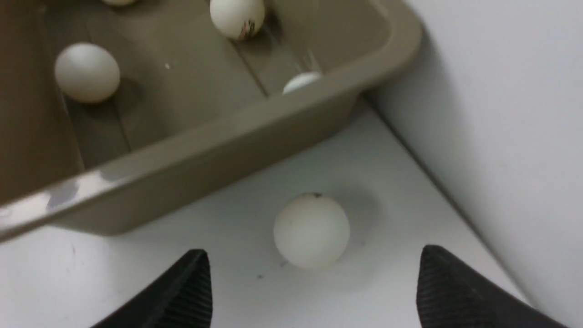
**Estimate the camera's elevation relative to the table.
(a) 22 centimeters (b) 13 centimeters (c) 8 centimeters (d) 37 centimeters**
(a)

